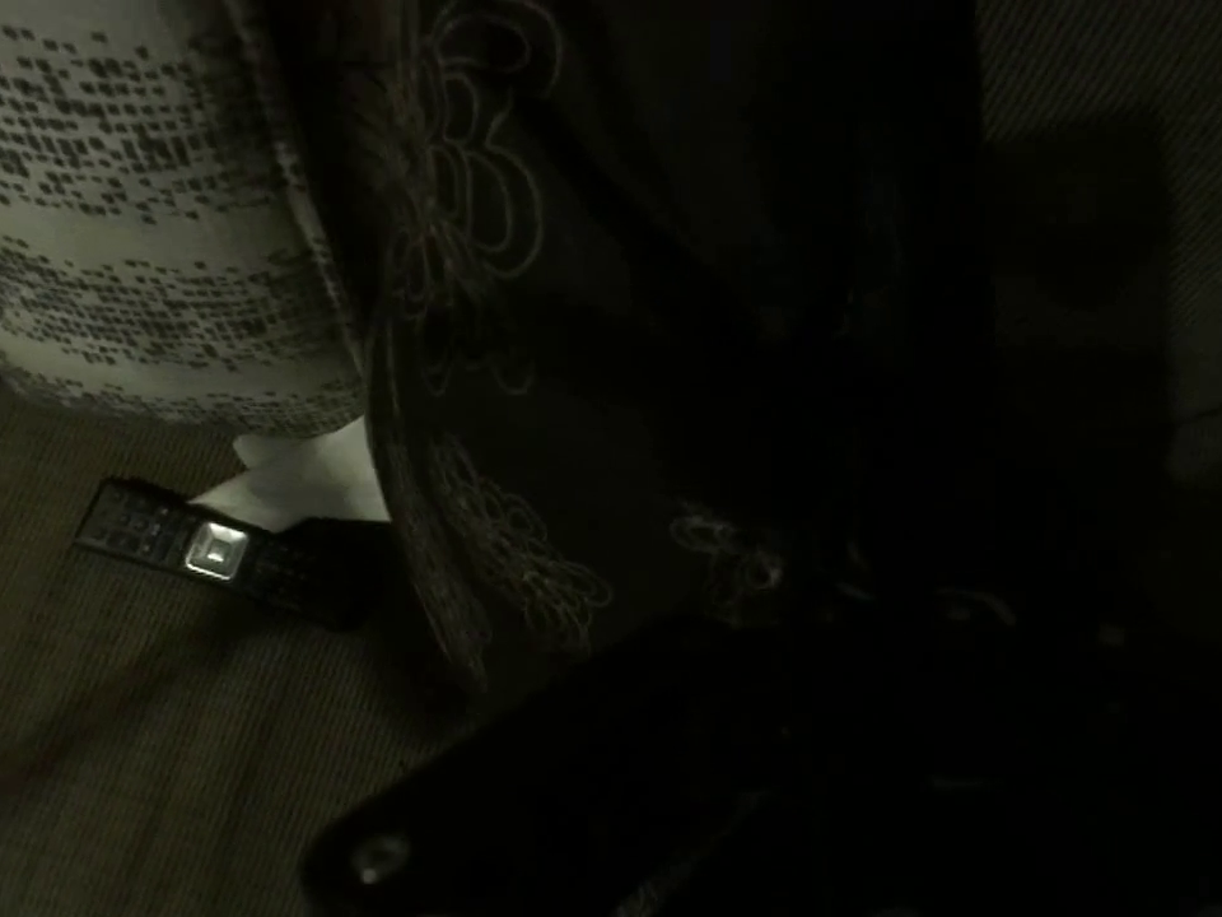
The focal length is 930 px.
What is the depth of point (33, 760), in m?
0.595
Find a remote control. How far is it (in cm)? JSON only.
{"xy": [281, 568], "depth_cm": 61.6}
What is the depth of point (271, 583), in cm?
61.4
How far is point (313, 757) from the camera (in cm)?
60.4
